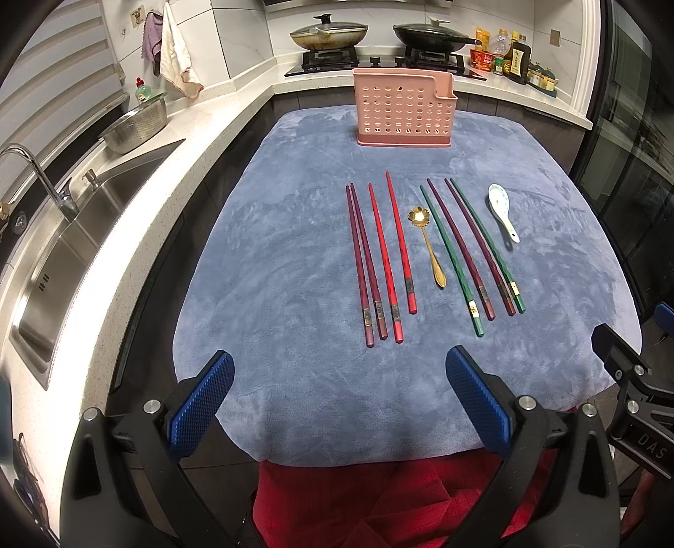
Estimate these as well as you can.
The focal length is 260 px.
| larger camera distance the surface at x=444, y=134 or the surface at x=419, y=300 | surface at x=444, y=134 |
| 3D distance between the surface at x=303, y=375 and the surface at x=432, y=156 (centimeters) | 42 |
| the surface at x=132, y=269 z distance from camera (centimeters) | 26 |
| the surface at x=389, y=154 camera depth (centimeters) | 43 |
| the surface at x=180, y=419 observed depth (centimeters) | 6 |
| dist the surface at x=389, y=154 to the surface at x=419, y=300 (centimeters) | 29 |
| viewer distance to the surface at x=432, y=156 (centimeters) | 42 |
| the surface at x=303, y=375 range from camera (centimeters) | 23 |
